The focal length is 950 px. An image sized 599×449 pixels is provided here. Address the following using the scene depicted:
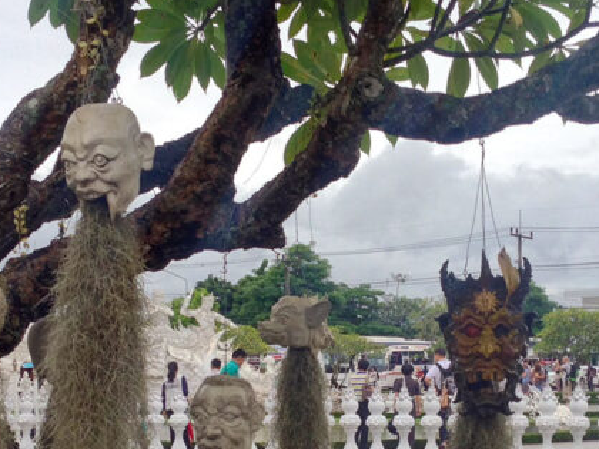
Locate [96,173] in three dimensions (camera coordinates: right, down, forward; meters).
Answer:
(-0.48, -0.12, 2.24)

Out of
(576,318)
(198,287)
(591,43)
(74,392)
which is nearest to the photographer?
(74,392)

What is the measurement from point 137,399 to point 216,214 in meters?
0.72

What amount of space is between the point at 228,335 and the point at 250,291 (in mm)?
23182

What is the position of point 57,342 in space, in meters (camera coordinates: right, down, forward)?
(-0.56, 0.28, 2.20)

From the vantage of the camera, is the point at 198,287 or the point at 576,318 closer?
the point at 198,287

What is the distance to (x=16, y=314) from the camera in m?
2.79

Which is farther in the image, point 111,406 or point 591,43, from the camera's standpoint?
point 591,43

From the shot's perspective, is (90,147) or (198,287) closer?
(90,147)

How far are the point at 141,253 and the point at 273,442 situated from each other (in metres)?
1.02

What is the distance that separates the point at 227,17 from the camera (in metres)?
2.92

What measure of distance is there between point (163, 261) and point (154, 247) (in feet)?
0.32

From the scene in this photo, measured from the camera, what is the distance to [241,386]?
3218 mm

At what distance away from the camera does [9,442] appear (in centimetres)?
253

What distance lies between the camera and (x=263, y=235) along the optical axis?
310 cm

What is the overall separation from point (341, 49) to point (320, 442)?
63.5 inches

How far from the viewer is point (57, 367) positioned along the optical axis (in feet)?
7.20

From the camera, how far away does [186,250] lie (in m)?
2.85

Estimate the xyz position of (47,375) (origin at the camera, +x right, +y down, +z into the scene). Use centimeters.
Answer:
(-64, 39, 239)

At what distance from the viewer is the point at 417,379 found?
39.5ft

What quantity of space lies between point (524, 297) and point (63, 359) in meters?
1.63

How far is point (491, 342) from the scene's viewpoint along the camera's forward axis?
3017 millimetres

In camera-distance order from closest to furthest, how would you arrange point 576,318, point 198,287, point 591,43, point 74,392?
point 74,392, point 591,43, point 198,287, point 576,318
